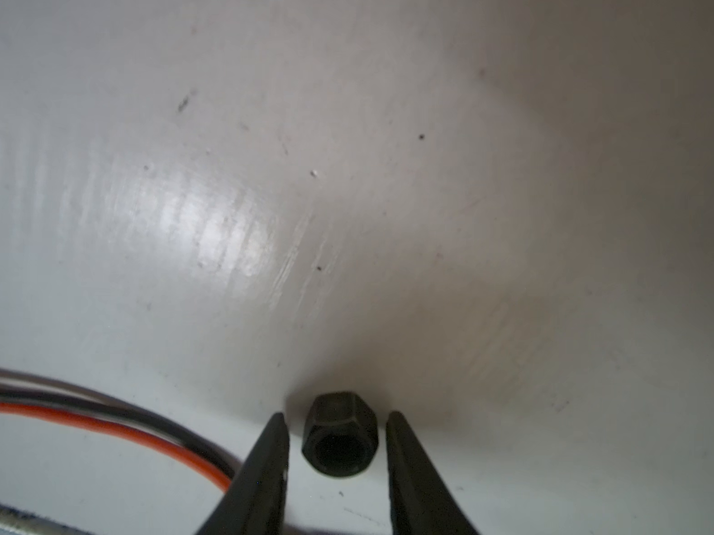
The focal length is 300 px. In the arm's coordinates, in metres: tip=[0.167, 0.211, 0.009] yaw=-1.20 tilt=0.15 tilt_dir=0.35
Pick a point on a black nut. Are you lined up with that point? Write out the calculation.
Black nut: at (340, 432)
Going straight down, the gripper lands at: (336, 431)
Error right in the image ≈ 0.002 m
Error up in the image ≈ 0.007 m
Image right, in the arm's axes = (cos(yaw), sin(yaw)) = (cos(-1.20), sin(-1.20)) = (0.362, -0.932)
Image up, in the arm's axes = (-sin(yaw), cos(yaw)) = (0.932, 0.362)
Move = error right × image right + error up × image up = 0.002 × (0.362, -0.932) + 0.007 × (0.932, 0.362) = (0.007, 0.001) m
New position = tip + move = (0.167, 0.211) + (0.007, 0.001) = (0.174, 0.212) m
Length of the move = √(0.007² + 0.001²) = 0.007 m
Lined up (within 0.02 m)? 0.007 < 0.02, so yes
